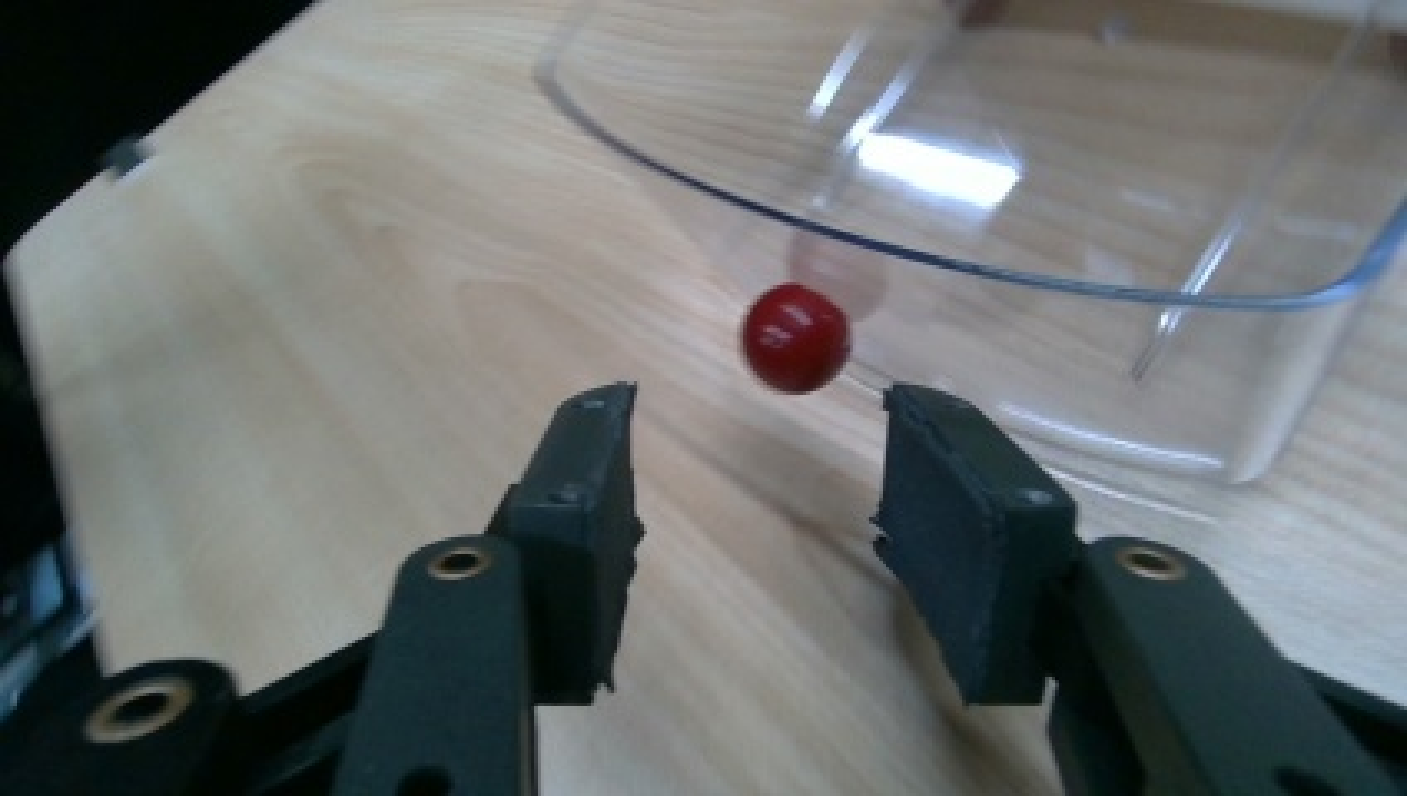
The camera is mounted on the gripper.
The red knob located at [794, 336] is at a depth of 10.2 centimeters.
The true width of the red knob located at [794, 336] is 1.6 centimeters.
